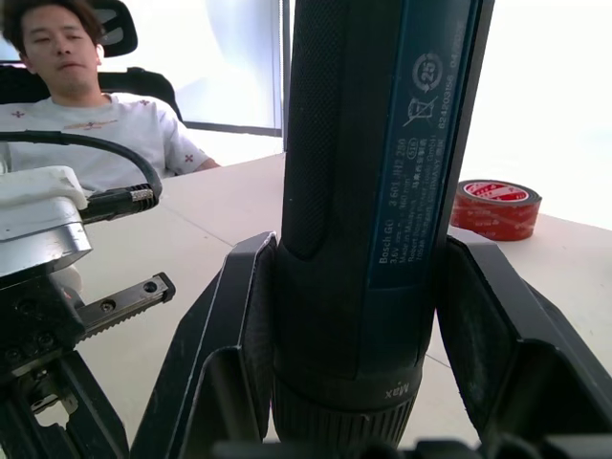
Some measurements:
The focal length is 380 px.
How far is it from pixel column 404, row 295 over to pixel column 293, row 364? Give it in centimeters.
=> 3.0 centimeters
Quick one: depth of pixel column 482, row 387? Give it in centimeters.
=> 6.5 centimeters
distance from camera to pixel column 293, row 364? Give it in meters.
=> 0.083 meters
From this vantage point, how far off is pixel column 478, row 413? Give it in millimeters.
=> 66 millimeters
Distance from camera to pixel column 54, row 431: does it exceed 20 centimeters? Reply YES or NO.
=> NO
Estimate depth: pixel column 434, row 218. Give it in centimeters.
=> 6.9 centimeters
